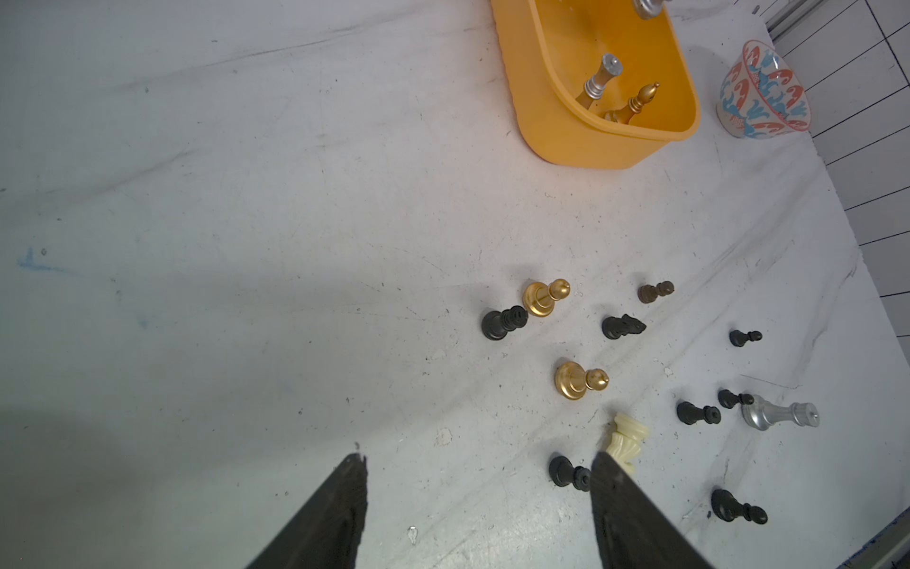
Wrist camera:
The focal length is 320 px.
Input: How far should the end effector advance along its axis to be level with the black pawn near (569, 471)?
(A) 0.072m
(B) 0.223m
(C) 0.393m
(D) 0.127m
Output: A
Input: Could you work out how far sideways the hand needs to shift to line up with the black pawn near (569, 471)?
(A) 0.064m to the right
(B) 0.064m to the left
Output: A
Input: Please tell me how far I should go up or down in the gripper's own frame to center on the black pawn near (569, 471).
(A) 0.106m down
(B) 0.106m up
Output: A
